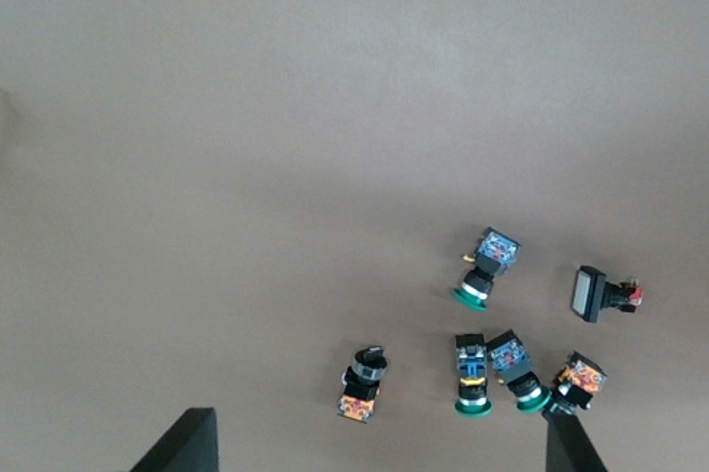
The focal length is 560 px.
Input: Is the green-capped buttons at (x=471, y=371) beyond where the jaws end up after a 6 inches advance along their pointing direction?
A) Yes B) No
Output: A)
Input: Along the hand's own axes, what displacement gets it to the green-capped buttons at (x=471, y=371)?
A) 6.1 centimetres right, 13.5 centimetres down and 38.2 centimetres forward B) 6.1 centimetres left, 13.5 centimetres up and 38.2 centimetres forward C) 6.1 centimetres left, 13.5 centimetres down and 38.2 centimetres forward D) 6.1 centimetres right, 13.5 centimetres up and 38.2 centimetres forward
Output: A)
